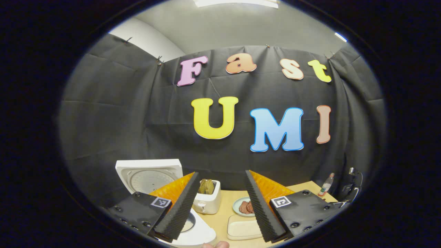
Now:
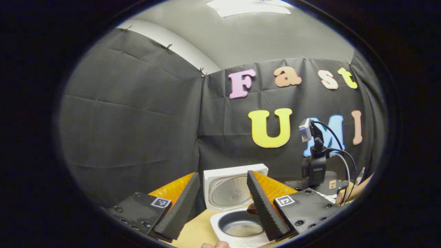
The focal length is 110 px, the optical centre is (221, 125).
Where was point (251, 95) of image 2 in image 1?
[198, 82]
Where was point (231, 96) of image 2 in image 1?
[178, 84]
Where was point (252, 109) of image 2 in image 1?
[197, 97]
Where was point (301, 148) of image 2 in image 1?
[248, 142]
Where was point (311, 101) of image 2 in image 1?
[264, 91]
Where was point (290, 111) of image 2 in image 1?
[236, 99]
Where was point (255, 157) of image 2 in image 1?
[198, 149]
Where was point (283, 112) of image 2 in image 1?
[228, 101]
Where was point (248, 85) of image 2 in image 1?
[197, 72]
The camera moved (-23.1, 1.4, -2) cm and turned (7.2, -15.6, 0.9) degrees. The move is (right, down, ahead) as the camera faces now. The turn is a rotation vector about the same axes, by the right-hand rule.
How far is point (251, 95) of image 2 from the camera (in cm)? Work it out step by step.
Match in image 1: (198, 82)
Lens distortion: too large to triangulate
Depth: about 93.8 cm
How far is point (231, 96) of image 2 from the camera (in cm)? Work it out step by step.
Match in image 1: (178, 84)
Lens distortion: too large to triangulate
Depth: about 103.9 cm
